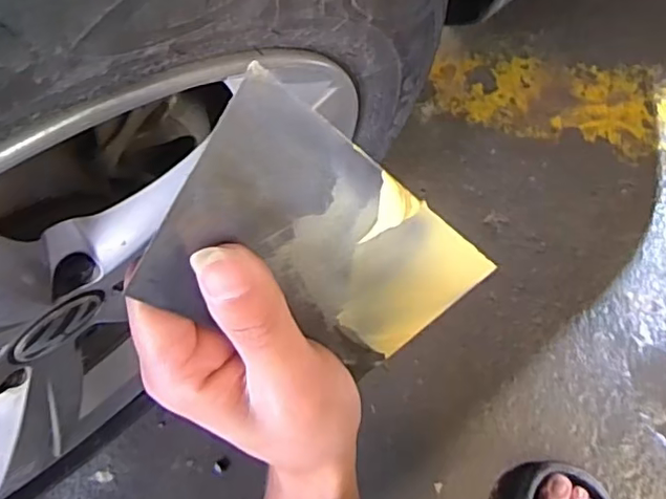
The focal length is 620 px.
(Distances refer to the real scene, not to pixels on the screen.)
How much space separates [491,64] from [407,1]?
1.804 ft

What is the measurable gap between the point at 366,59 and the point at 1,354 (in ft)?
0.881

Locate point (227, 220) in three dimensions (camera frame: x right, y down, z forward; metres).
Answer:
(-0.030, -0.008, 0.173)

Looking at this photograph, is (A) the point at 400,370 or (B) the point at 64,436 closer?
(B) the point at 64,436

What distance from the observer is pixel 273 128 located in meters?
0.157

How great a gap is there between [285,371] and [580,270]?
64.4cm

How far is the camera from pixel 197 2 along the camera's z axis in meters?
0.170

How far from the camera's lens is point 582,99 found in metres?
0.797

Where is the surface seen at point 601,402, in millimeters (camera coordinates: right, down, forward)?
(305, 172, 734)

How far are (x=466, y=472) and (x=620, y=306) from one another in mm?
266

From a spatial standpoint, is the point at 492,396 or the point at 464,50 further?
the point at 464,50

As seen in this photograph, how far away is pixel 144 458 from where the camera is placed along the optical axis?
686 mm

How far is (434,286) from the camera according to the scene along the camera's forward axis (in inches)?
9.16

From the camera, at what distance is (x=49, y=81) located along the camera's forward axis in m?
0.151

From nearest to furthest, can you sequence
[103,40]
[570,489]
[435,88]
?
[103,40], [570,489], [435,88]

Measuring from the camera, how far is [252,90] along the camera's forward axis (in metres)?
0.147

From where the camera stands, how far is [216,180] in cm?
16.0

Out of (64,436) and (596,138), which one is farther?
(596,138)

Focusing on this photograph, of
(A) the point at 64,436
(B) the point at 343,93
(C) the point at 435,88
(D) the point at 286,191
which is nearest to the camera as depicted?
(D) the point at 286,191

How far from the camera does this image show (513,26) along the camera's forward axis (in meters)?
0.811

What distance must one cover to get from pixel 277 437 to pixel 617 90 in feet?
2.475

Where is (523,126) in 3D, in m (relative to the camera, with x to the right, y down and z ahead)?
(0.242, -0.158, 0.786)

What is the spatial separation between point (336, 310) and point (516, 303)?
22.41 inches
